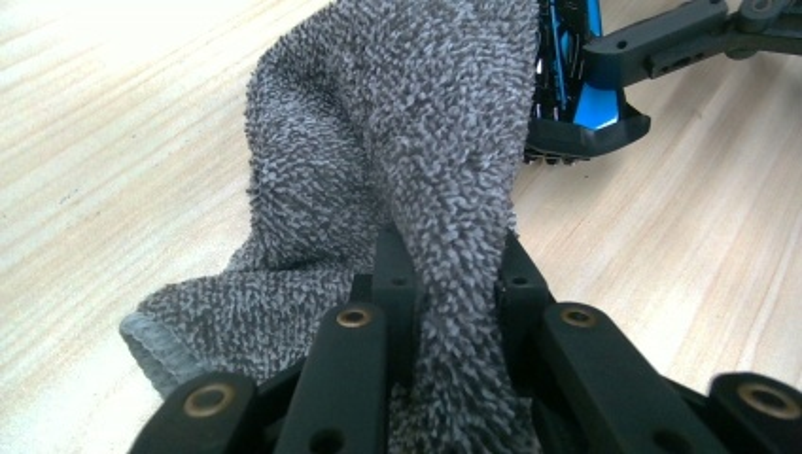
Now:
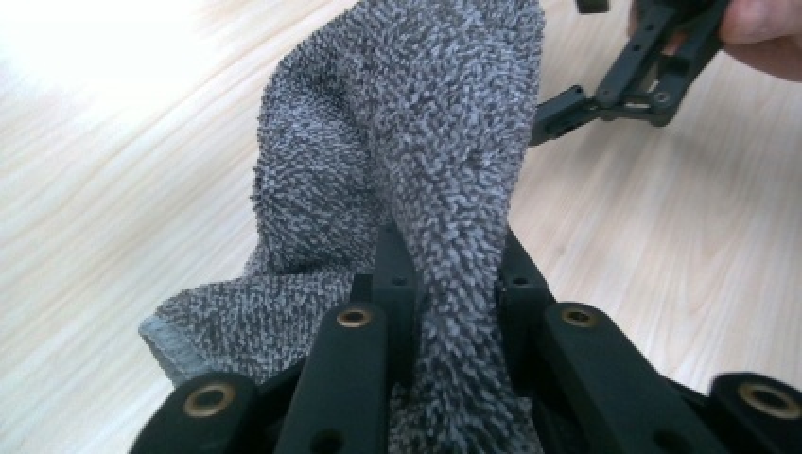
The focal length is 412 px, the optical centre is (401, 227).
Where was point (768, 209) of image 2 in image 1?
out of view
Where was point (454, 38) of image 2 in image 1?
moved
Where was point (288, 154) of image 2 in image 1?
moved
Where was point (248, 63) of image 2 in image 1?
out of view
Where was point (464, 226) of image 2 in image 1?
moved
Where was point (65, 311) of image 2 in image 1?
[141, 90]
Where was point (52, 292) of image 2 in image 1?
[127, 68]
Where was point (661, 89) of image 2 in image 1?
moved
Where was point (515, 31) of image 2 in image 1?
moved
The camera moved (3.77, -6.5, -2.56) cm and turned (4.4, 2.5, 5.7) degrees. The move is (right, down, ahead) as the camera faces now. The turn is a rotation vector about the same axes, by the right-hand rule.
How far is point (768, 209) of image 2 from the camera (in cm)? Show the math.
Same point in image 1: out of view, so can't triangulate
Depth ≈ 27.7 cm
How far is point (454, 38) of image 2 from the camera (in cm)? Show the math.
Same point in image 1: it moved, so can't triangulate
Depth ≈ 8.2 cm
